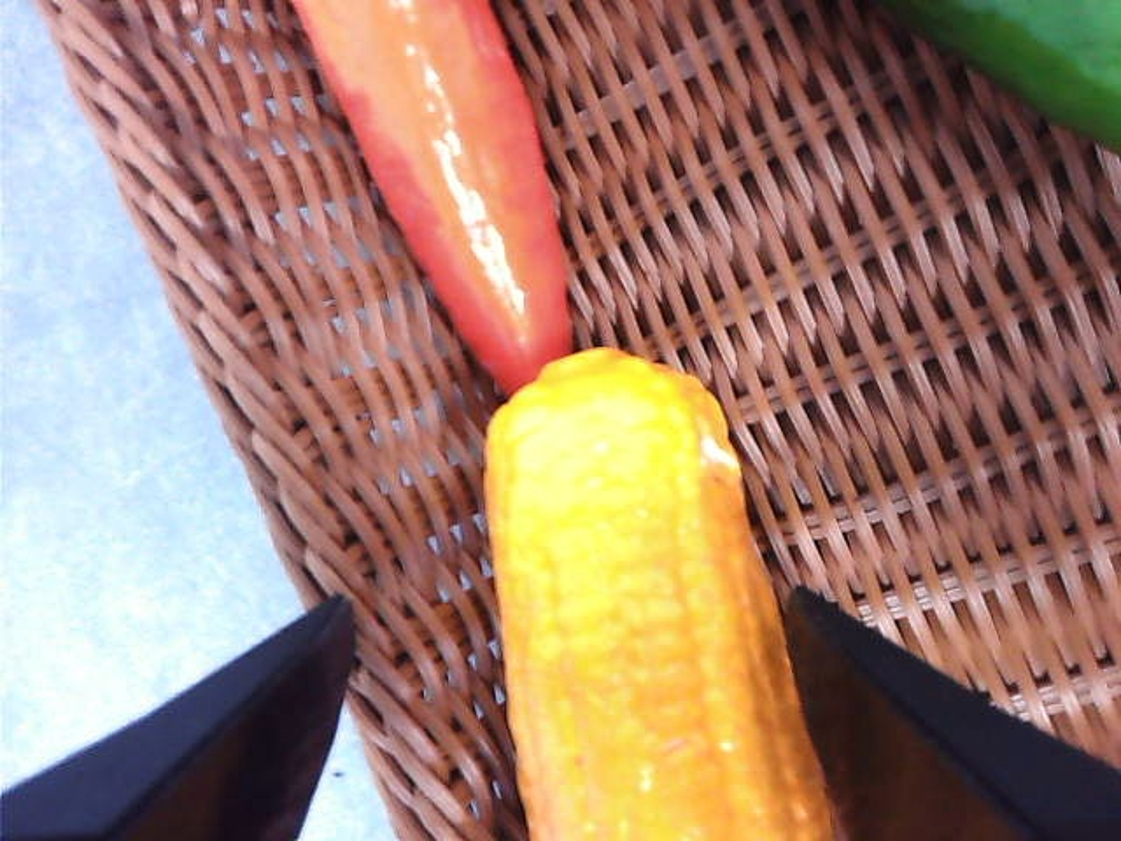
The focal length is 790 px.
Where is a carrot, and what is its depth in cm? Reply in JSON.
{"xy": [458, 176], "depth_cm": 13.5}
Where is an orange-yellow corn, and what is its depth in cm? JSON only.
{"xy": [640, 633], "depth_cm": 11.3}
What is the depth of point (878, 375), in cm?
14.6
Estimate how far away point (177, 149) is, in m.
0.13
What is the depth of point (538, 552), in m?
0.12
